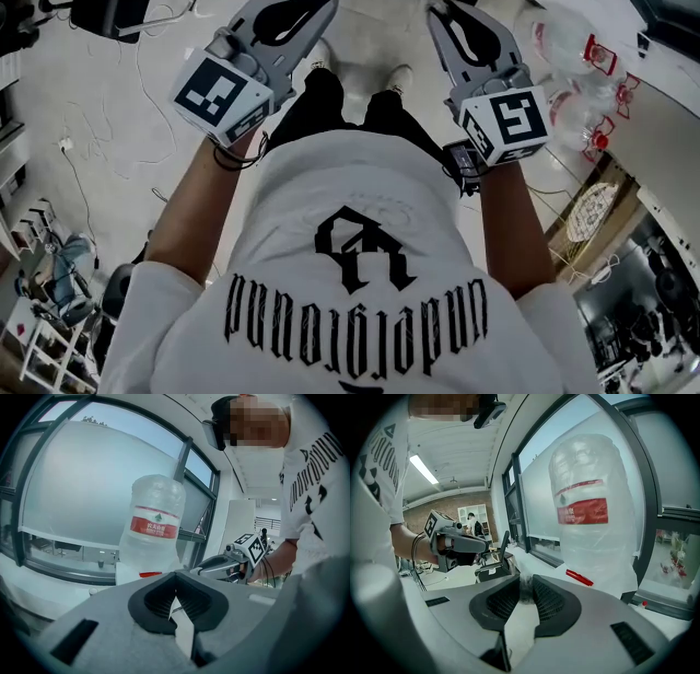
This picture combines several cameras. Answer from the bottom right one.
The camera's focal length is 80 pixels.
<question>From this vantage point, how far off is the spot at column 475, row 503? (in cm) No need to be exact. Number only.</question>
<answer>279</answer>
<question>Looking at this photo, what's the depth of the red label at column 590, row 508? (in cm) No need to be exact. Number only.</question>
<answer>15</answer>
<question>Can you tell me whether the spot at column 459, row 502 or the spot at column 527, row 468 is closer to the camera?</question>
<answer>spot at column 527, row 468</answer>
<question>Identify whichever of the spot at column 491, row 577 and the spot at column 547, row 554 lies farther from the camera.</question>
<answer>spot at column 547, row 554</answer>
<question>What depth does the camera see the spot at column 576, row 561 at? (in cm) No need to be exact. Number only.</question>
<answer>22</answer>
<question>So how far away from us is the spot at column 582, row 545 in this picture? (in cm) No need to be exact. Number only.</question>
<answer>19</answer>
